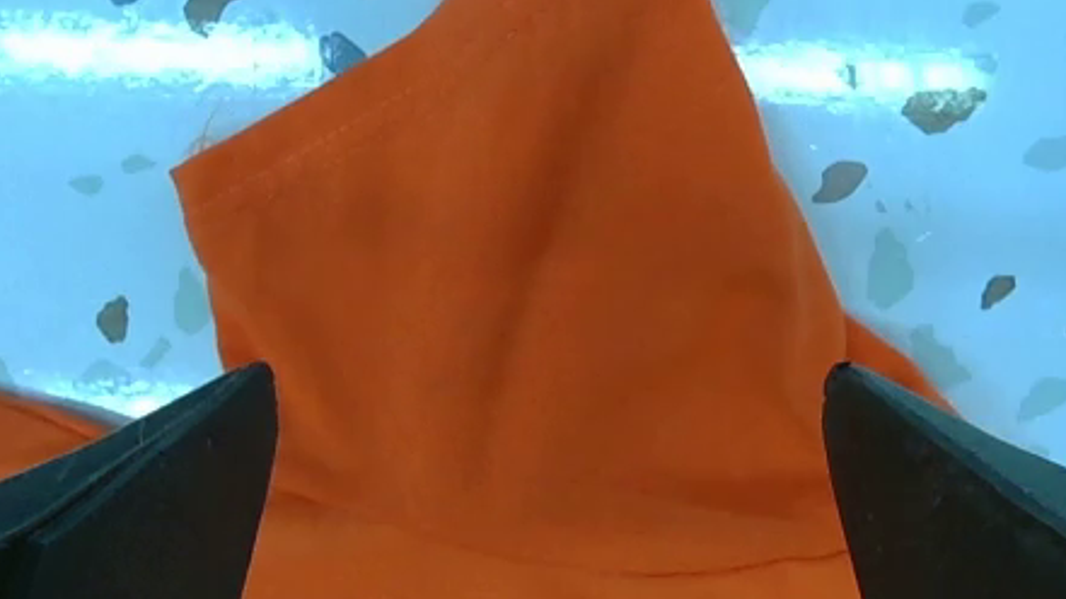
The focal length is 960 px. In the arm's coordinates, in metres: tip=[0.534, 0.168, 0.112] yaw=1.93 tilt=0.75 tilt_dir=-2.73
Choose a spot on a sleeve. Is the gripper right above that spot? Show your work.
Sleeve: pixel (537, 213)
Spot straight below the gripper: (568, 305)
Gap right in the picture: about -0.008 m
Gap up in the picture: about 0.022 m
Picture right, in the arm's axes = (cos(yaw), sin(yaw)) = (cos(1.93), sin(1.93)) = (-0.352, 0.936)
Picture up, in the arm's axes = (-sin(yaw), cos(yaw)) = (-0.936, -0.352)
Move = gap right * picture right + gap up * picture up = -0.008 * (-0.352, 0.936) + 0.022 * (-0.936, -0.352) = (-0.018, -0.015) m
Target = tip + move = (0.534, 0.168) + (-0.018, -0.015) = (0.516, 0.153) m
Length of the move = sqrt((-0.018)^2 + (-0.015)^2) = 0.023 m
Lined up (within 0.02 m)? 0.023 >= 0.02, so no
